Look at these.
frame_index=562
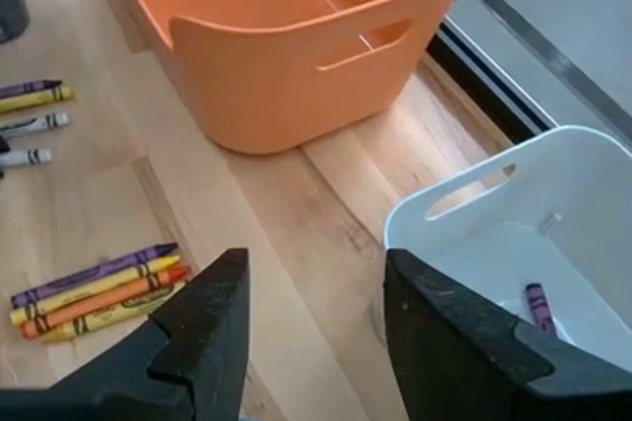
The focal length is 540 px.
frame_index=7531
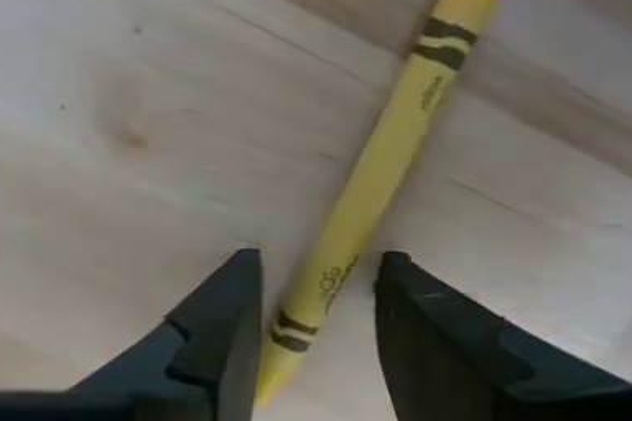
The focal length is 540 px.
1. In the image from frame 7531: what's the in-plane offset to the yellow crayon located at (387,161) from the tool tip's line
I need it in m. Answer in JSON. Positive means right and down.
{"right_m": 0.010, "down_m": -0.026}
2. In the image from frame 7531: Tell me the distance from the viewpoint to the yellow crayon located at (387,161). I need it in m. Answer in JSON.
{"estimate_m": 0.097}
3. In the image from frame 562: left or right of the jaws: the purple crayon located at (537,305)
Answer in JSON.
{"estimate": "right"}
